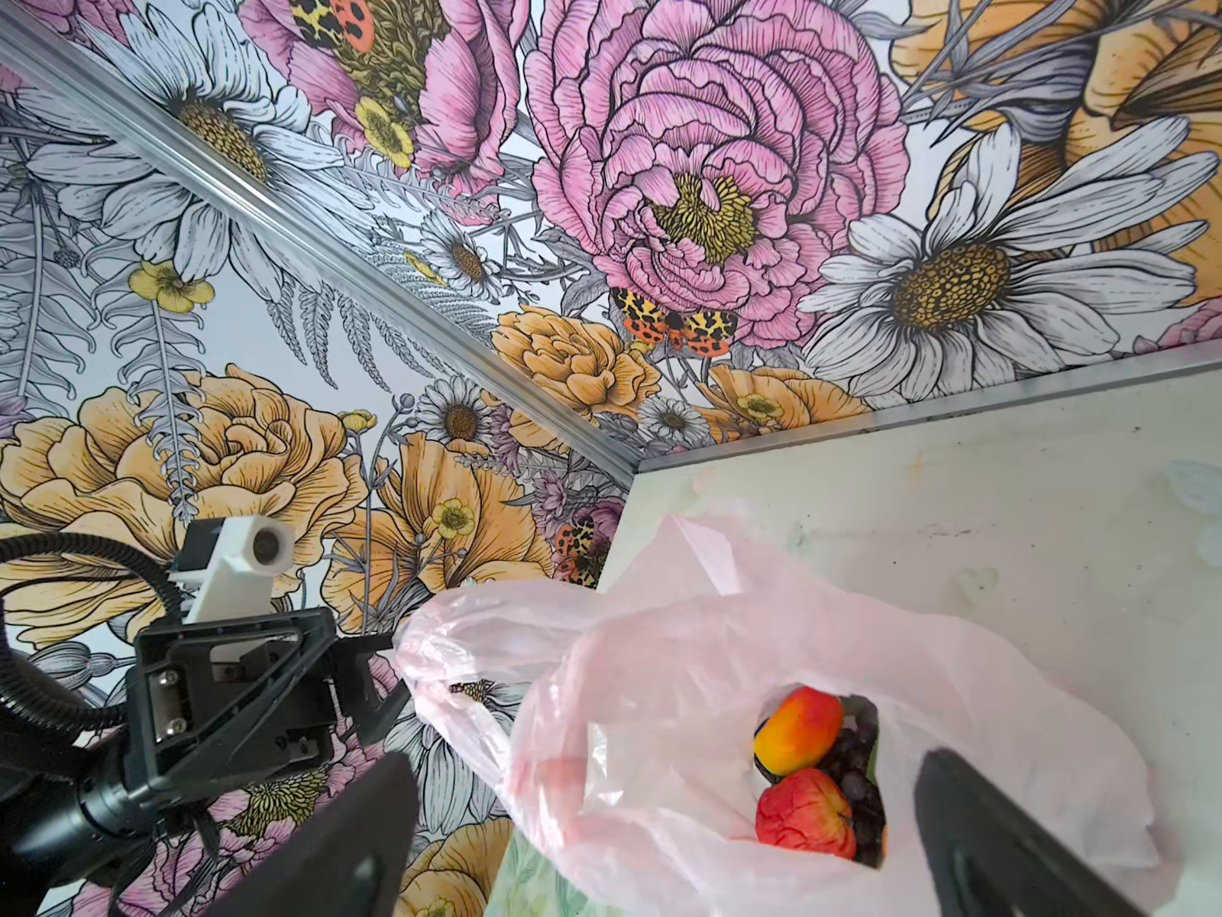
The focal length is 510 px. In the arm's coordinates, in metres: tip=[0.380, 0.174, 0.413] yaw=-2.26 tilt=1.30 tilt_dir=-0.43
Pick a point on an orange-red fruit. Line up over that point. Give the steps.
Orange-red fruit: pixel (805, 813)
Going straight down, the gripper lands at: (1113, 910)
Error right in the image ≈ -0.132 m
Error up in the image ≈ 0.052 m
Image right, in the arm's axes = (cos(yaw), sin(yaw)) = (cos(-2.26), sin(-2.26)) = (-0.636, -0.772)
Image up, in the arm's axes = (-sin(yaw), cos(yaw)) = (0.772, -0.636)
Move = error right · image right + error up · image up = -0.132 · (-0.636, -0.772) + 0.052 · (0.772, -0.636) = (0.124, 0.069) m
Target = tip + move = (0.380, 0.174) + (0.124, 0.069) = (0.504, 0.243) m
Length of the move = √(0.124² + 0.069²) = 0.142 m
Already lined up (within 0.02 m)? 0.142 ≥ 0.02, so no
